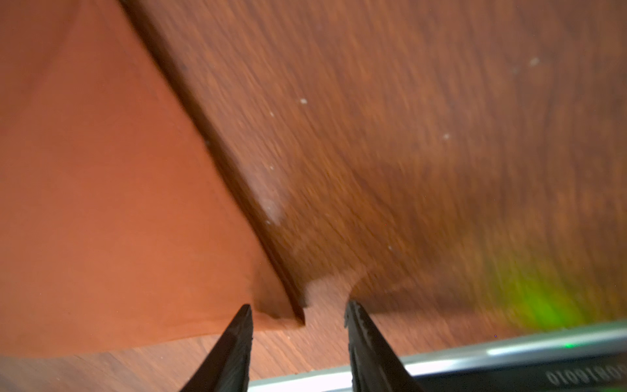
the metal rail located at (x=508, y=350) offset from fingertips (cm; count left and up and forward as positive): -8.5, -0.8, -0.7
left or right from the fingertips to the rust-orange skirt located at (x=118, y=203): left
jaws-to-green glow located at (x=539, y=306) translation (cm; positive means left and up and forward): -8.5, 1.8, -0.7
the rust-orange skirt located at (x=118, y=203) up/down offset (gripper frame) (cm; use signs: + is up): 4.2
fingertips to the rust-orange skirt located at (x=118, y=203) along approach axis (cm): 1.9
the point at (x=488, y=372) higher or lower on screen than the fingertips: lower
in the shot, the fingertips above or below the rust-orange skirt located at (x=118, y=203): below
